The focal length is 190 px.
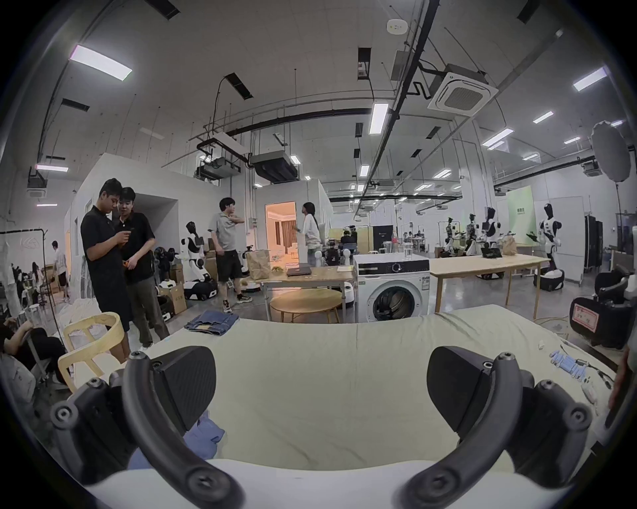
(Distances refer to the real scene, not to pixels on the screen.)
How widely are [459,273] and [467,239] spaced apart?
14.624 feet

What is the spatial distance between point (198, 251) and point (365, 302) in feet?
11.14

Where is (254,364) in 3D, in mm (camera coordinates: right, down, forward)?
(-248, 427, 630)

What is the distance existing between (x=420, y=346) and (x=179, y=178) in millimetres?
5751

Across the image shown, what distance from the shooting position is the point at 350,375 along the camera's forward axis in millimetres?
561

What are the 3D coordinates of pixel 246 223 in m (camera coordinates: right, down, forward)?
(-2.392, -1.045, 5.873)

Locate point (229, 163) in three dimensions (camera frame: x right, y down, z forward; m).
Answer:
(-2.717, -2.785, 4.913)

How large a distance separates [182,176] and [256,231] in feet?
10.42

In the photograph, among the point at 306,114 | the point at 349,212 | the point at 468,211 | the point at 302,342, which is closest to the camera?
the point at 302,342

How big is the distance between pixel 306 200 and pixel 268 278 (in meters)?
5.19

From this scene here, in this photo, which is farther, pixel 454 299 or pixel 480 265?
pixel 454 299

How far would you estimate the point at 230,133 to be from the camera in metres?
3.49

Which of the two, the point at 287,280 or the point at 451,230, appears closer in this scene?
the point at 287,280

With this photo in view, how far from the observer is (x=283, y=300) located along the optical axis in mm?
1884

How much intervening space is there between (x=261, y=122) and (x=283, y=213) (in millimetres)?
3583

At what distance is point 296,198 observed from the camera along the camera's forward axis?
6344 millimetres

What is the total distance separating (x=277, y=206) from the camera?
6.57m

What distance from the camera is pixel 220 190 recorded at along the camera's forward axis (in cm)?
561.3

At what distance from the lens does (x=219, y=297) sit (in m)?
3.39

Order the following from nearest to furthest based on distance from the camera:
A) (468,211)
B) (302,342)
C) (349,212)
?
(302,342), (468,211), (349,212)

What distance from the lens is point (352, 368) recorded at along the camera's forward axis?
600 millimetres

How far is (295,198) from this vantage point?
6343 millimetres

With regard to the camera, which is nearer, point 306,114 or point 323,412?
point 323,412
